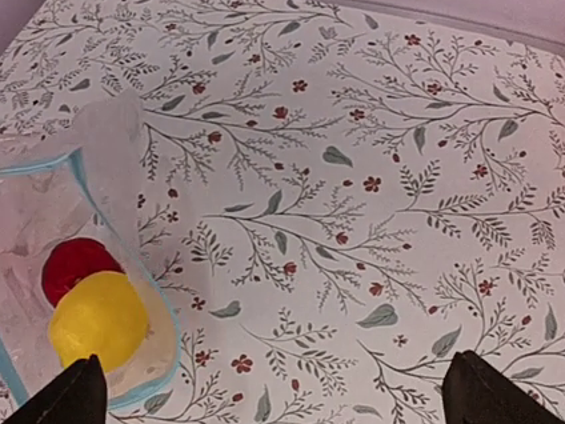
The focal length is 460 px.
left or right the yellow fruit near x=99, y=319: left
side offset the large red food near x=75, y=259 (inches; positive means right): -6.2
TCP to the yellow fruit near x=99, y=319 along tool axis (inches): 5.6
tool tip to the large red food near x=75, y=259 along axis (inches): 8.2
